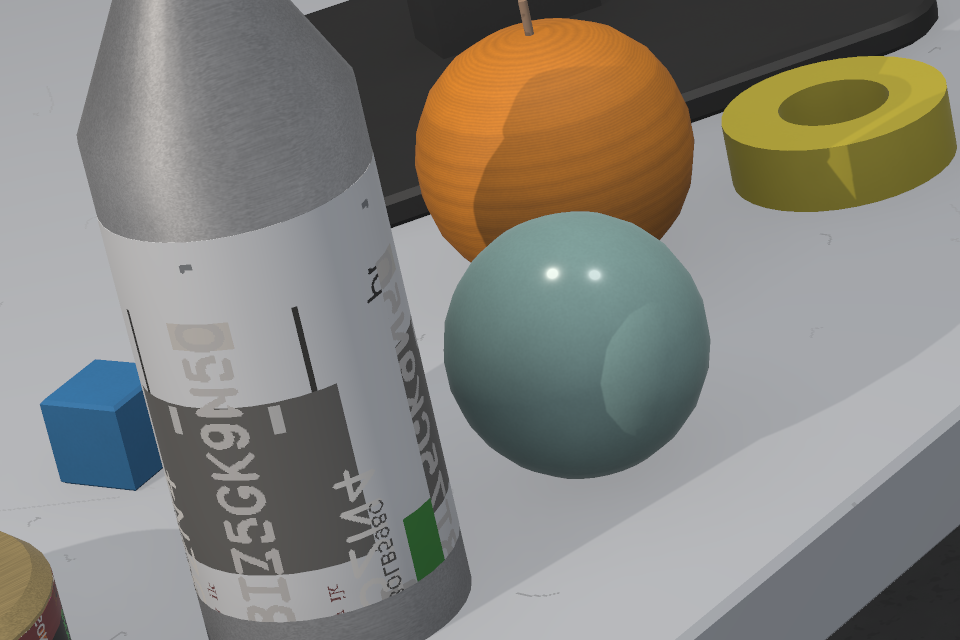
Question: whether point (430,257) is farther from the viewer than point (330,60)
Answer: yes

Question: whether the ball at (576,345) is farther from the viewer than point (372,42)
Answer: no

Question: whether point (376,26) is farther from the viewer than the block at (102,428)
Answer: yes

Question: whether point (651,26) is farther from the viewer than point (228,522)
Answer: yes

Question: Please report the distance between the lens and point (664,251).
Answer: approximately 103.7 centimeters

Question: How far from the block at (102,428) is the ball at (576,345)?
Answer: approximately 14.8 centimeters

